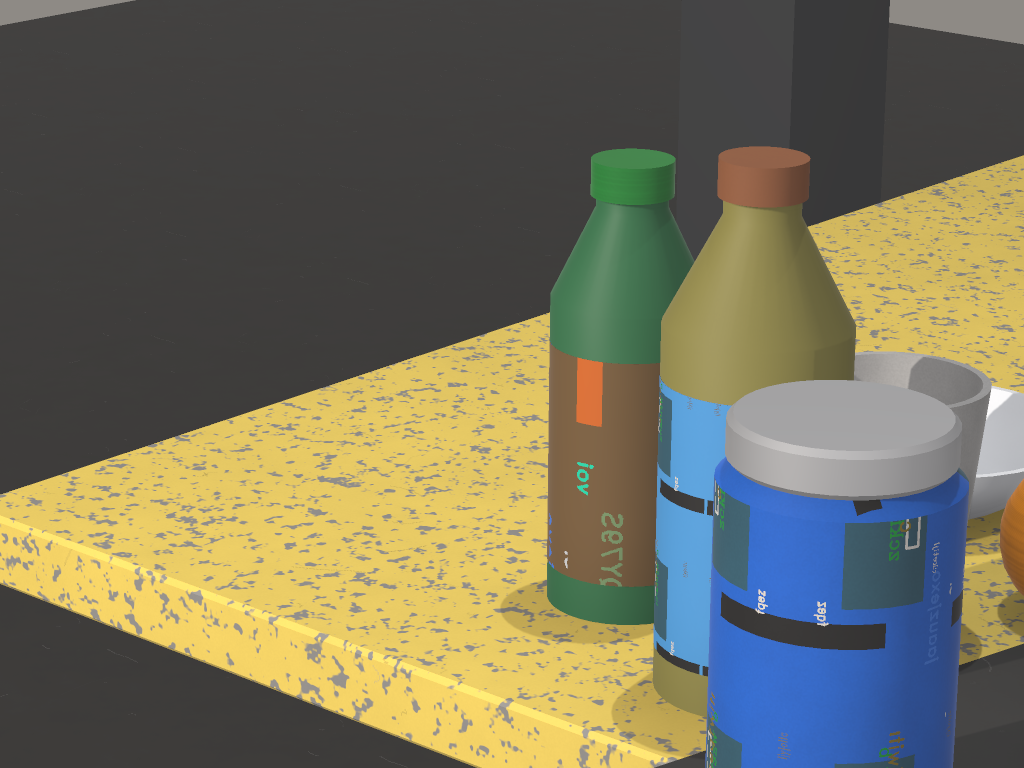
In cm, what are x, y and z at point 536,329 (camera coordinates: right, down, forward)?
(1.2, -2.6, 143.5)

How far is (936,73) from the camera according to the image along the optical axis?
19.647 ft

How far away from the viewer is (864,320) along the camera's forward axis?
145.3cm

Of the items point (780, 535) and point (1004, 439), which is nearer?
point (780, 535)

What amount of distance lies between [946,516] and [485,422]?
0.46 metres

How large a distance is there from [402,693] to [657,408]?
0.14m

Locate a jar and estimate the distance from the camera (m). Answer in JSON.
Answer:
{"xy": [836, 579], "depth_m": 0.863}

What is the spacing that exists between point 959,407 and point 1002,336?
0.41m

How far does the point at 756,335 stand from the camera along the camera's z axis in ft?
3.19

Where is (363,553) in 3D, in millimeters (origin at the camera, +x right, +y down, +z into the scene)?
(-57, 65, 1156)

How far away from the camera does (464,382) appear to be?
1.36 meters

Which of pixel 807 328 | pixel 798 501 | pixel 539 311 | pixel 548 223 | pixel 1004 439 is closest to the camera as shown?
pixel 798 501

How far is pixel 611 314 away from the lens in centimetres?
105.5

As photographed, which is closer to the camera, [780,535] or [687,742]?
[780,535]

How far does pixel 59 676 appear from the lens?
3.14 m

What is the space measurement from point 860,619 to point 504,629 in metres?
0.24

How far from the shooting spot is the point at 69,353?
420.0cm

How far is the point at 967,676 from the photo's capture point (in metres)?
1.05
